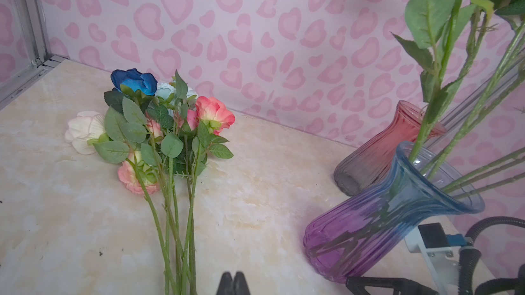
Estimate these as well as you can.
Query: If the vase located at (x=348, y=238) and the pink bloom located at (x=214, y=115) traded places, would the pink bloom then be on the right or left of the vase in the photo?
Result: Right.
Query: If the image were cropped to keep only x >= width / 2, would the vase be cut out?
Result: No.
